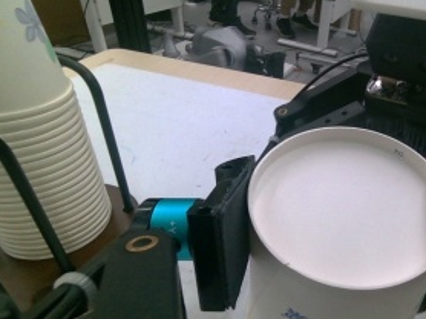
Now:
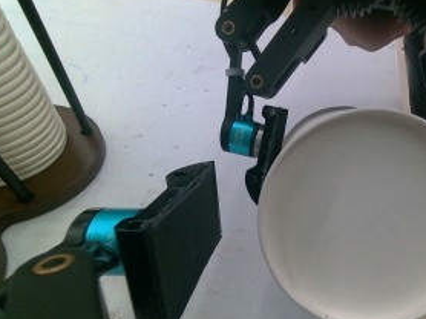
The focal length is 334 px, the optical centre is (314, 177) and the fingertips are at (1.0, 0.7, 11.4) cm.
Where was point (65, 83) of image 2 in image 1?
[117, 167]
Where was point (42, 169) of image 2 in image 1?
[85, 244]
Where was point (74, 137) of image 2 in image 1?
[117, 214]
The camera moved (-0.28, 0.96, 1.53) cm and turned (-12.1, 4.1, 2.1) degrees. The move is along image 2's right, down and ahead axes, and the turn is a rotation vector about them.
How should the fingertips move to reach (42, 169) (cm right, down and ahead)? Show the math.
Match in image 1: (85, 244)
Lens distortion: small
Without the rotation = (85, 244) rotated by (12.1, -4.1, -2.1) degrees = (55, 183)
Parallax in y = 183 - 169 = 14 px
Pixels from centre = 183 - 177 = 6 px
Depth = (focal length · move down - pixels from centre · move ahead) / parallax = (334 · 0.96 - 6 · 1.53) / 14 = (320.64 - 9.18) / 14 = 311.46 / 14 = 22.2 cm
Right of the camera ≈ -18.3 cm
Down from the camera ≈ -0.6 cm
From the fingertips = (right, down, depth) - fingertips = (-18.3, -0.6, 22.2) - (1.0, 0.7, 11.4) = (-19.3, -1.3, 10.8) cm
Between the fingers? no
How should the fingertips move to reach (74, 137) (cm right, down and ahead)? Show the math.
Match in image 1: (117, 214)
Lens distortion: small, but the parallax is too slight for a reliable depth
Estimated depth ≈ 24.6 cm
Right of the camera ≈ -17.9 cm
Down from the camera ≈ -3.0 cm
From the fingertips = (right, down, depth) - fingertips = (-17.9, -3.0, 24.6) - (1.0, 0.7, 11.4) = (-18.9, -3.7, 13.2) cm
Between the fingers? no
